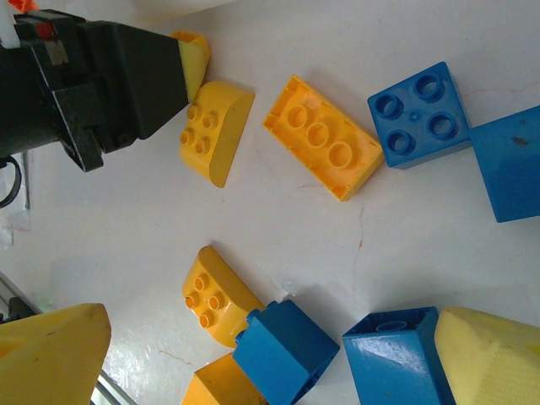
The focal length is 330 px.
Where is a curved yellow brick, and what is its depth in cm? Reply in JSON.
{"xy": [220, 299], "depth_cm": 19.6}
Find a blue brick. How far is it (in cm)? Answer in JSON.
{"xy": [418, 116], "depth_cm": 12.7}
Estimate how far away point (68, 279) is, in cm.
37.7
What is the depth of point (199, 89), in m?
0.210
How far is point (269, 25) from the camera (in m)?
0.194
